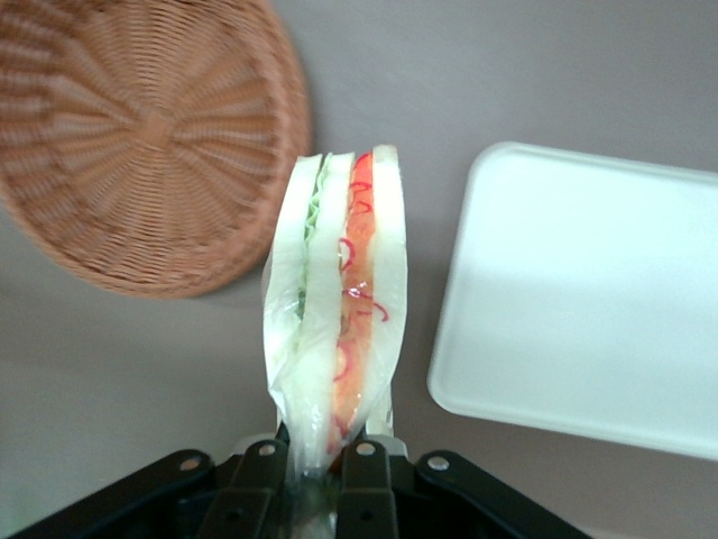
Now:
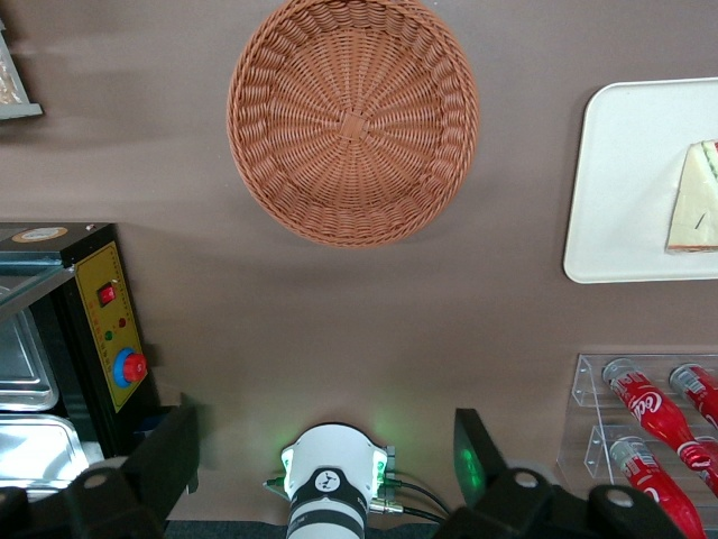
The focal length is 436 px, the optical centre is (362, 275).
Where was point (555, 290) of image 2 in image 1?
[423, 413]
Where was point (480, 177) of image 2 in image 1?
hidden
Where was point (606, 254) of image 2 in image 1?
[490, 378]
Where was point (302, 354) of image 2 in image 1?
[71, 428]
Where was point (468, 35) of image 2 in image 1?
[327, 43]
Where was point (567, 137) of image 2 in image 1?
[448, 206]
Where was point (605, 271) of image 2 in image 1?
[487, 401]
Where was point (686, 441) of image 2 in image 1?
out of view
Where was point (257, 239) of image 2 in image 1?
[26, 259]
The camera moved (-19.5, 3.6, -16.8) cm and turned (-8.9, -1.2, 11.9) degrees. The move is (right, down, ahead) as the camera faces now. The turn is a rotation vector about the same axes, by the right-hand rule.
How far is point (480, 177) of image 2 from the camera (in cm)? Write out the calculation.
In image 1: hidden, so can't triangulate
Estimated depth ≈ 57.9 cm
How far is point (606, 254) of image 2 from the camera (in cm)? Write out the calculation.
In image 1: (490, 378)
Lens distortion: small
With the camera's turn undone = (490, 378) rotated by (8.9, 1.2, -11.9) degrees = (509, 280)
Parallax in x = 509 - 606 = -97 px
Pixels from centre = 509 - 362 = 147 px
Depth = (focal length * move right - pixels from centre * move ahead) / parallax = (436 * (-19.5) - 147 * (-16.8)) / (-97) = (-8502 - (-2469.6)) / (-97) = -6032.4 / (-97) = 62.2 cm
